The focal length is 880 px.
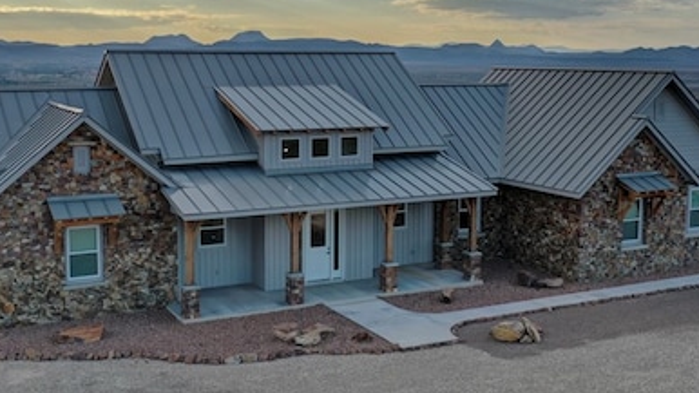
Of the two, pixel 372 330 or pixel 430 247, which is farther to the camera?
pixel 430 247

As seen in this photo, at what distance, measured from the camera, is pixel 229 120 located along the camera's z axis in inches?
807

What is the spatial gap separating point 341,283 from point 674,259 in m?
9.05

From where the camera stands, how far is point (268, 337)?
55.0 feet

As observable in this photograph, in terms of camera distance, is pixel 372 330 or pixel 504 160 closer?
pixel 372 330

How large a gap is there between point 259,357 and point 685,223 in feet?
43.7

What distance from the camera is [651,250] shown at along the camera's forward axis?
22548 mm

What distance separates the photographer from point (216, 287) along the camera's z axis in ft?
65.1

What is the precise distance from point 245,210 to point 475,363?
551 cm

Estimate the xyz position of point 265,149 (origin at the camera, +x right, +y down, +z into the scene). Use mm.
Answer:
(-1888, -1059, 19652)

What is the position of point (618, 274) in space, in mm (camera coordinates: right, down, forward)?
(6666, 1923, 21913)

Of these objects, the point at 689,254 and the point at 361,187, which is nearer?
the point at 361,187

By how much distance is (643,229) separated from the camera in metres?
22.5

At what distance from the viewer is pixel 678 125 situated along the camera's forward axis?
77.8 ft

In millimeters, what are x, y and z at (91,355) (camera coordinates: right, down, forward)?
(-4535, 2794, 15565)

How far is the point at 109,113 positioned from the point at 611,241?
12.5 m

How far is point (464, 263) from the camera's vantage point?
21303 mm

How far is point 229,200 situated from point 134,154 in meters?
2.12

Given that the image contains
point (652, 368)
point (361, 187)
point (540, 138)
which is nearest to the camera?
point (652, 368)

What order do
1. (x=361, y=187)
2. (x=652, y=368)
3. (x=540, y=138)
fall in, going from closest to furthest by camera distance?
(x=652, y=368)
(x=361, y=187)
(x=540, y=138)

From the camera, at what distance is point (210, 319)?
1774 cm

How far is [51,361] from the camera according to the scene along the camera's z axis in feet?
50.5

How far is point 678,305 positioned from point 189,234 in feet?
35.7
